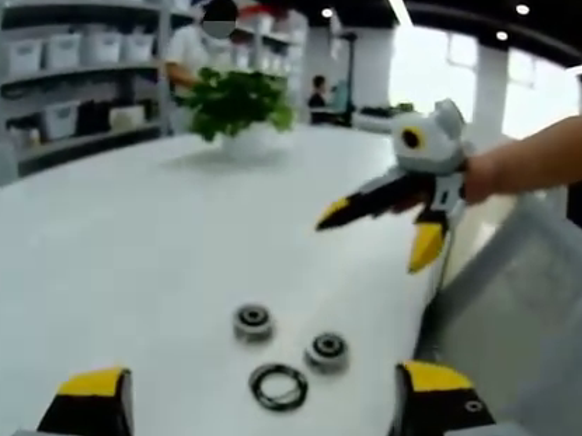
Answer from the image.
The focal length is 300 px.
At what distance from the camera does the point at <271, 52> appear (centimeters)? Reply in plain English.
Looks like 360.7cm.

The point at <478, 307> closer than the point at <27, 147>? Reply YES or NO.
YES

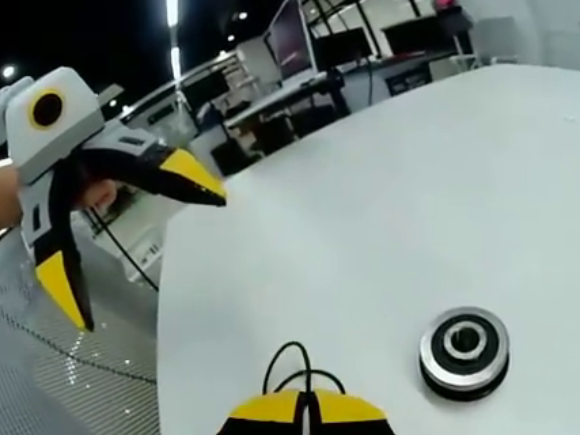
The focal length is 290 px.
At what distance from the camera does the point at <298, 242> appear (centimeters)? Reply in plain English.
Looks like 26.0cm.

The point at <197, 99> closer than the point at <476, 193>? Reply YES or NO.
NO

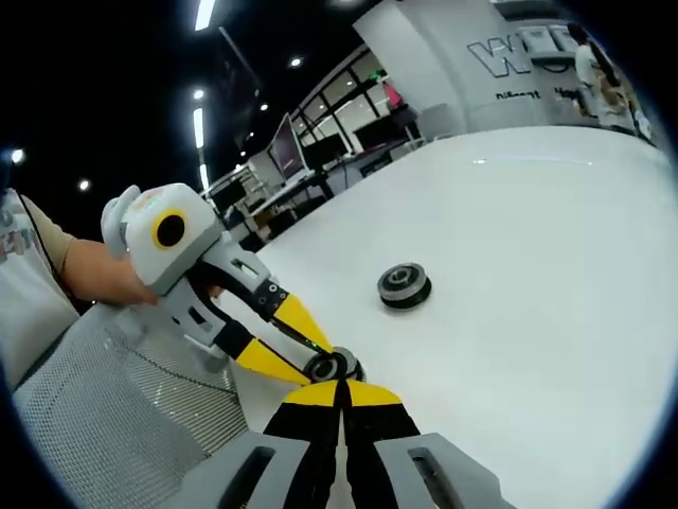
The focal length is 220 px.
At what distance from the camera does the point at <502, 311> appear (centimeters)? Reply in plain English.
Looks like 12.2cm.

The point at <225, 196> closer than the point at <150, 258>? Reply YES or NO.
NO

